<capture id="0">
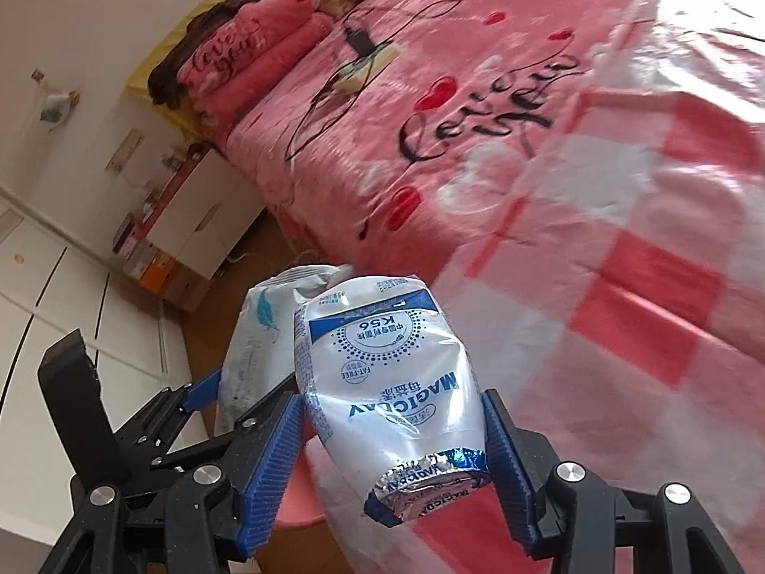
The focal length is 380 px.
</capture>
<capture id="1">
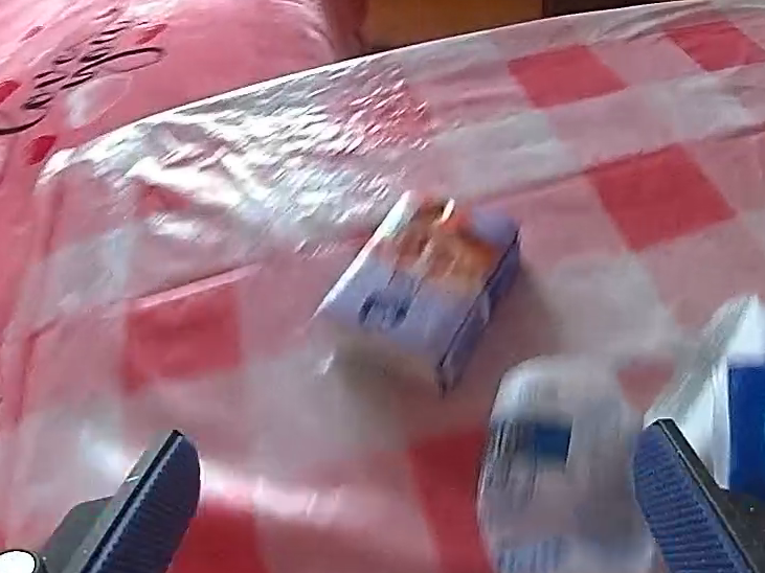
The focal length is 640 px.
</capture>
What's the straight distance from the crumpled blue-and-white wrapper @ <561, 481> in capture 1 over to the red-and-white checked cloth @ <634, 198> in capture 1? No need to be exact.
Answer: 15 cm.
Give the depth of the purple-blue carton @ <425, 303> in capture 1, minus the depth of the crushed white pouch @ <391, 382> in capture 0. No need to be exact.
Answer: 12 cm.
